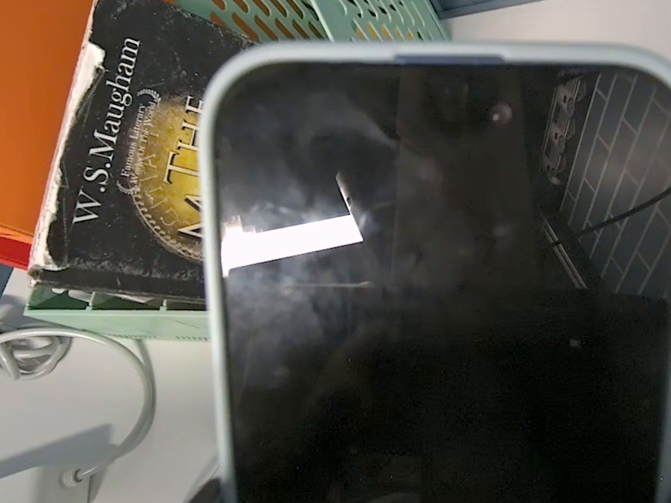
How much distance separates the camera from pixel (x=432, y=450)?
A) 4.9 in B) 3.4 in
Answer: B
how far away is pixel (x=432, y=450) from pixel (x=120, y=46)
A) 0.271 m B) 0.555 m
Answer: A
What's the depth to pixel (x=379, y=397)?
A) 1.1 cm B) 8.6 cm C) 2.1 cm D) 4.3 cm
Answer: B
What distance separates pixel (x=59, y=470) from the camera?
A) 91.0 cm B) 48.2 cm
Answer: B
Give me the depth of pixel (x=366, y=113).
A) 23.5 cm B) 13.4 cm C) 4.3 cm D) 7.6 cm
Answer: D
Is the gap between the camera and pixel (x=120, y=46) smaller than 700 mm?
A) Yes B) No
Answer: A
